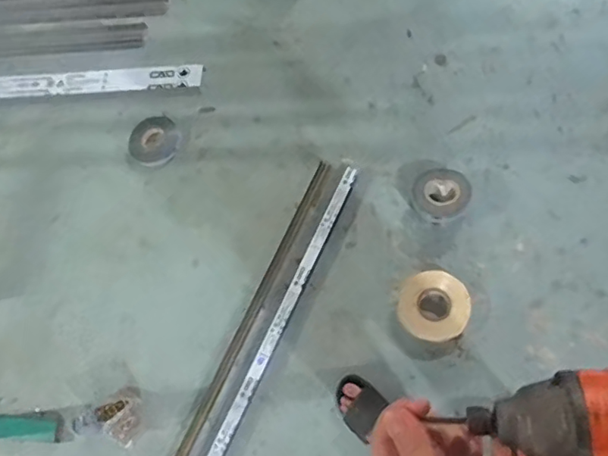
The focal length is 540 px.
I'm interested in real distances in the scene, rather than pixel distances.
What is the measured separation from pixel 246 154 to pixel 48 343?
2.692ft

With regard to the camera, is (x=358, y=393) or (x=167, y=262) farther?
(x=167, y=262)

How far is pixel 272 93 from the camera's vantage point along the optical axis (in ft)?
5.554

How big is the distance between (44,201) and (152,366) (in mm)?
656

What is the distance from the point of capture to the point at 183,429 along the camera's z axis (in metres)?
1.417

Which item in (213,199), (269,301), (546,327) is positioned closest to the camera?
(546,327)

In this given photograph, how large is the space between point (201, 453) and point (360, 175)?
2.850 ft

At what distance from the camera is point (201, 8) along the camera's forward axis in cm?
197.9

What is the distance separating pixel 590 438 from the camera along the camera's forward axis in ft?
1.013

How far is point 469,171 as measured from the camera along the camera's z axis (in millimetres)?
1492

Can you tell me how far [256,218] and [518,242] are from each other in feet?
2.425

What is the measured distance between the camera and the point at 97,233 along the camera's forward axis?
1684 mm

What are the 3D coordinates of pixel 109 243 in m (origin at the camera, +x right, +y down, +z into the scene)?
(-0.608, 0.049, 1.678)

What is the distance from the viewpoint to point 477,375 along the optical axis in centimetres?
133.2

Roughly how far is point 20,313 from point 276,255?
0.808 meters

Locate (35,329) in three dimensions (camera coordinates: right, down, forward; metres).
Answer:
(-0.812, 0.306, 1.621)

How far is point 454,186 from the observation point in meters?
1.444

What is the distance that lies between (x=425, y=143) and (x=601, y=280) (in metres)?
0.591

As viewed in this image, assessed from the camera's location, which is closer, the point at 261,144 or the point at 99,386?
the point at 99,386

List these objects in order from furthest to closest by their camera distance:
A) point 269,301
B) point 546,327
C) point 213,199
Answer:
point 213,199 > point 269,301 > point 546,327

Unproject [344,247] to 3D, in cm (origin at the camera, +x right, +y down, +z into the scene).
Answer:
(11.3, 5.4, 149.3)

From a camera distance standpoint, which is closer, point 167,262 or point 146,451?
point 146,451

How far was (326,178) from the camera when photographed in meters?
1.573
